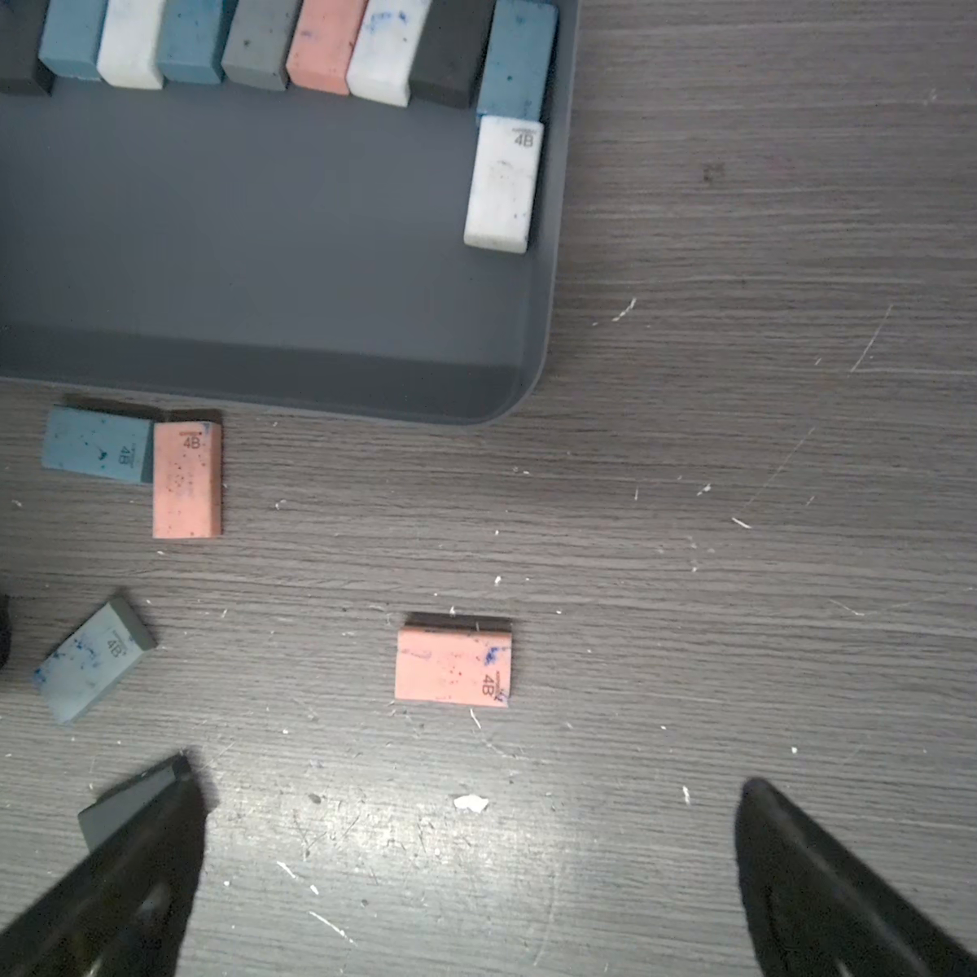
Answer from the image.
The pink eraser near (451, 665) length? [cm] Round it.
4
Estimate how far from the lens the dark grey storage box near (231, 254) is. [cm] Round it.
23
Please determine how far apart the dark grey storage box near (231, 254) and the pink eraser near (451, 665) are. [cm] Round it.
18
The pink eraser near (451, 665) — depth? [cm] Round it.
21
